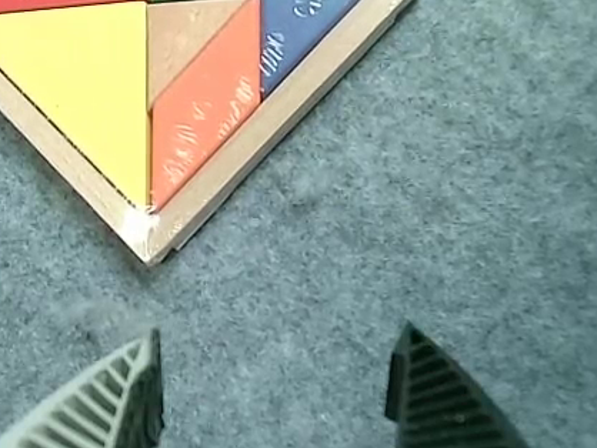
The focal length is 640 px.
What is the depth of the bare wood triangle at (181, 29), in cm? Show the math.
Real span ~ 2.3 cm
Opposite edges: (157, 3), (200, 49)
Apparent span = sqrt((200 - 157)**2 + (49 - 3)**2) = 63 px
Distance from the camera = focal length * real span / apparent span = 640 * 2.3 / 63 = 23.4 cm
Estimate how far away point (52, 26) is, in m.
0.24
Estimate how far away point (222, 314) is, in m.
0.22
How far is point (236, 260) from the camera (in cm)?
22.2
